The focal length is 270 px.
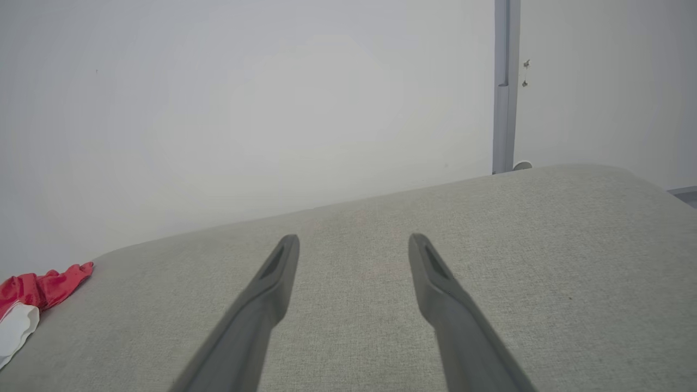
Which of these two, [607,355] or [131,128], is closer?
[607,355]

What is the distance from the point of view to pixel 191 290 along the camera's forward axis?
1.208 feet

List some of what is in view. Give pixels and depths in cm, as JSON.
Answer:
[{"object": "grey bar", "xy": [505, 87], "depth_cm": 57.6}]

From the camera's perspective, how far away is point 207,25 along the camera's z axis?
488 millimetres

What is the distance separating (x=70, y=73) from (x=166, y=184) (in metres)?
0.29

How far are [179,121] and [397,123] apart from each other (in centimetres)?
47.3

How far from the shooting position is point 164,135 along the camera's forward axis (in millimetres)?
602

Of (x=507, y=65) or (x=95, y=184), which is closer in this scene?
(x=507, y=65)

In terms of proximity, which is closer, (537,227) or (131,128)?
(537,227)

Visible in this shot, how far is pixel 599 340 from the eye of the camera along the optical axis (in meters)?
0.19

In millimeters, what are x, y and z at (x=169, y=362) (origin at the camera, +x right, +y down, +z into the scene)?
(-191, 179, 282)

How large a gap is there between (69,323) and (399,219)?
0.53 metres

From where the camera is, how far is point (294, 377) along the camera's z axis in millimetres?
235

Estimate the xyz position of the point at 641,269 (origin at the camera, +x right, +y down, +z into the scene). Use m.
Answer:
(0.266, 0.067, 0.232)

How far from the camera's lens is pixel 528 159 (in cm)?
65.8

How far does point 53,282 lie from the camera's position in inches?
18.48

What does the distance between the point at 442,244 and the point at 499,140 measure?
0.43 metres

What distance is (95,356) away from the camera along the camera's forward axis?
31.7 cm
